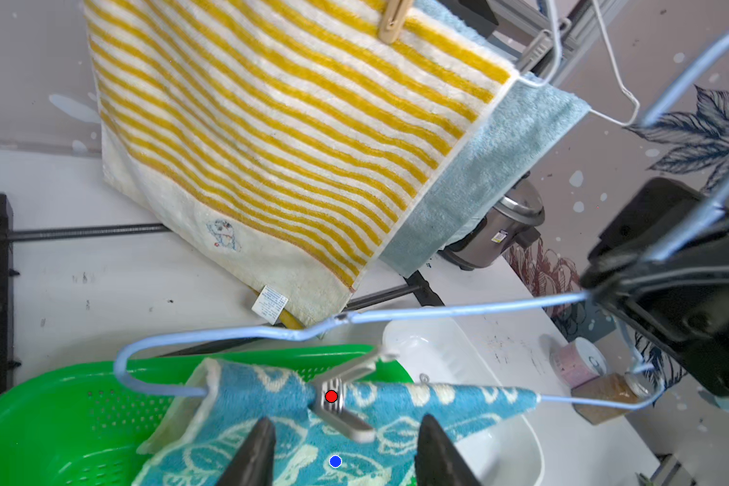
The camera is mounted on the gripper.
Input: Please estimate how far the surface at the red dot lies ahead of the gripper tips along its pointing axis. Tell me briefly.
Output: Something like 50 millimeters.
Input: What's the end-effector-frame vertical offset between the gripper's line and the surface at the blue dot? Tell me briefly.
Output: About 142 millimeters down.
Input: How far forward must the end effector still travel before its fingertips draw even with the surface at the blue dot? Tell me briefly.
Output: Roughly 77 millimeters.
